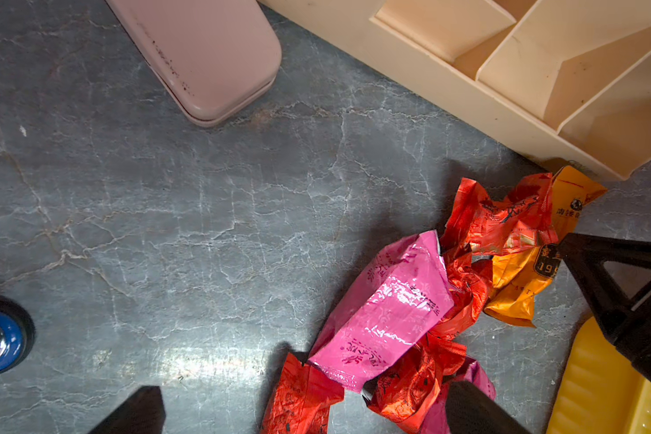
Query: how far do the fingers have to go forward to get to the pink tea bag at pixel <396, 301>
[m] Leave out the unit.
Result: 0.093
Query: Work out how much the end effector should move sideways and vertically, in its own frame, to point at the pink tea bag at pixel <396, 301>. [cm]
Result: right 6.0 and down 4.2
